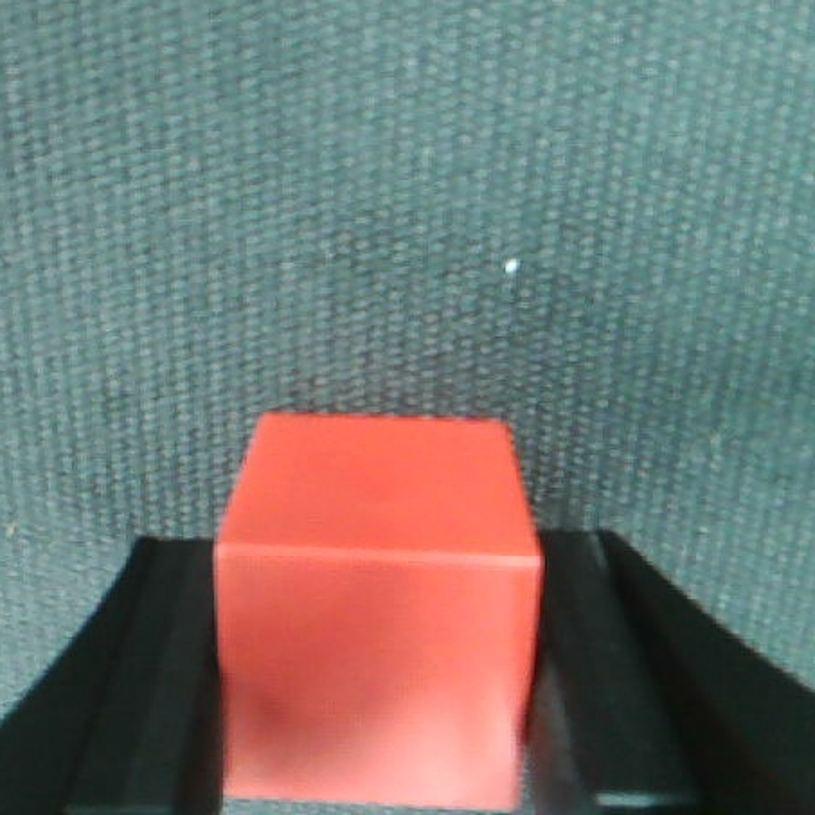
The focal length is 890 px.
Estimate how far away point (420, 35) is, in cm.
11.0
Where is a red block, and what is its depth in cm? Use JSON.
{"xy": [378, 555], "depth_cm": 9.3}
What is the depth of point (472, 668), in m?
0.10
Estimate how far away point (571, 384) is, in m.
0.12
